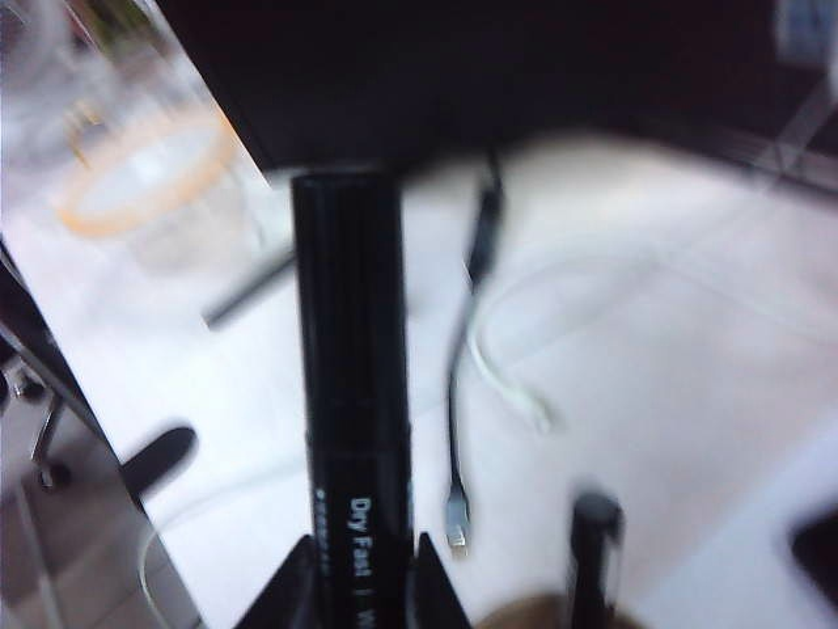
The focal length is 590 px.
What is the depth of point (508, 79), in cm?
38.4
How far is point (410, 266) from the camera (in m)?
0.444
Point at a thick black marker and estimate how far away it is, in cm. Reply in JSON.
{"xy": [347, 212], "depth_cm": 7.3}
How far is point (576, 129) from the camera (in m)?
0.405
